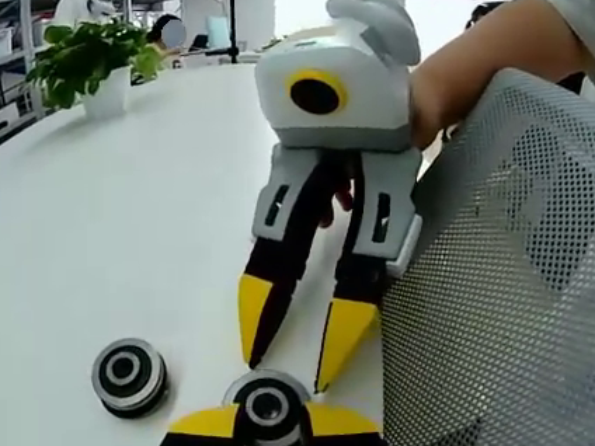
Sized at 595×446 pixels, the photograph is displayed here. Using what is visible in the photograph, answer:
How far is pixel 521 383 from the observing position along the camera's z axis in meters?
0.099

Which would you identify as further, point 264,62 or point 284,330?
point 284,330

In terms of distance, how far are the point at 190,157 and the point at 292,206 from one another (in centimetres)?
26.3

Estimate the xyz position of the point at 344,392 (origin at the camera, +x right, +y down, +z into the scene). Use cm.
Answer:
(2.6, 9.0, 14.0)

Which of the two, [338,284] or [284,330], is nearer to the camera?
[338,284]

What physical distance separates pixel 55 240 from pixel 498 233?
1.227 ft

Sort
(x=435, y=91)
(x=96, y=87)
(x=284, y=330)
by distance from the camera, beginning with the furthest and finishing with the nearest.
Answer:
(x=96, y=87), (x=435, y=91), (x=284, y=330)

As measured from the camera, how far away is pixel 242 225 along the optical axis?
25.4cm

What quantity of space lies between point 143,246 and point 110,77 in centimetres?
62.1

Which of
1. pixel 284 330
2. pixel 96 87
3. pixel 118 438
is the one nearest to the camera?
pixel 118 438

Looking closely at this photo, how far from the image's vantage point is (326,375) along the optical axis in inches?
4.94

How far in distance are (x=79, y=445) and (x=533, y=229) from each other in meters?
0.279

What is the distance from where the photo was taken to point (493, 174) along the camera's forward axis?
0.562 ft

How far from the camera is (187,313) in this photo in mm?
175

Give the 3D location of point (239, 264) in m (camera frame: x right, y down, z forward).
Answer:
(-0.043, 0.030, 0.215)

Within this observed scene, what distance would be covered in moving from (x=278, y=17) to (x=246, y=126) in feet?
16.645

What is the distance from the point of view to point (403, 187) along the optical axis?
0.144 meters

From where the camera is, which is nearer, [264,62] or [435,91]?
[264,62]

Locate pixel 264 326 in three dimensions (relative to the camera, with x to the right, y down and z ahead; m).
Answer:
(-0.017, 0.054, 0.150)

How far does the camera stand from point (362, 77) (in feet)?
0.385

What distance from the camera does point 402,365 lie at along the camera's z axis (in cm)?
17.3

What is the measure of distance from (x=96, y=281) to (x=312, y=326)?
0.549 feet

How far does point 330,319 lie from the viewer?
0.131m
